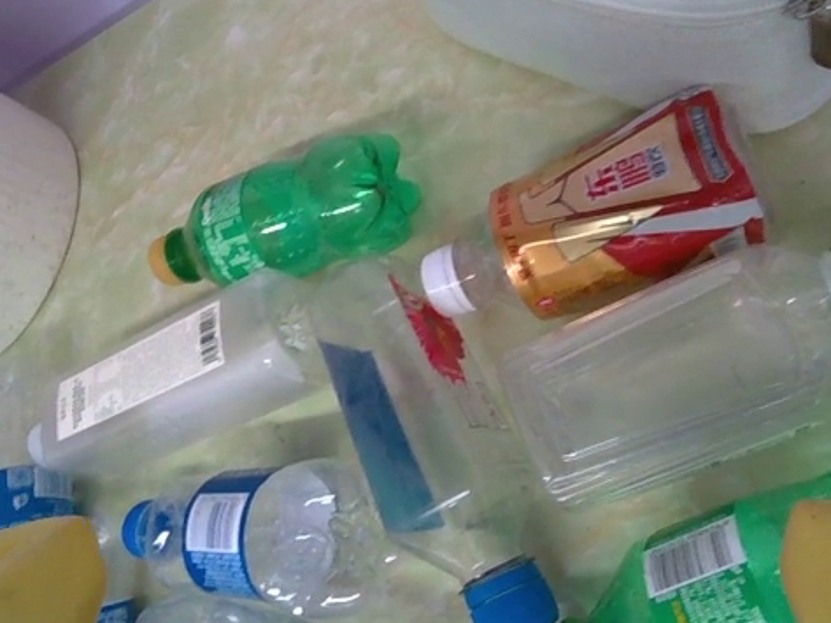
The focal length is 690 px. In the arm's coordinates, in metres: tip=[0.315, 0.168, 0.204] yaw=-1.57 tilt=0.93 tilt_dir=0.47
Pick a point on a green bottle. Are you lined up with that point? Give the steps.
Green bottle: at (686, 594)
Spot straight below the gripper: (685, 535)
Error right in the picture ≈ 0.000 m
Error up in the picture ≈ -0.016 m
Picture right, in the arm's axes = (cos(yaw), sin(yaw)) = (cos(-1.57), sin(-1.57)) = (0.001, -1.000)
Picture up, in the arm's axes = (-sin(yaw), cos(yaw)) = (1.000, 0.001)
Move = error right × picture right + error up × picture up = 0.000 × (0.001, -1.000) + (-0.016) × (1.000, 0.001) = (-0.016, 0.000) m
Goal = tip + move = (0.315, 0.168) + (-0.016, 0.000) = (0.299, 0.168) m
Distance to move = √((-0.016)² + 0.000²) = 0.016 m
Lined up (within 0.02 m)? 0.016 < 0.02, so yes
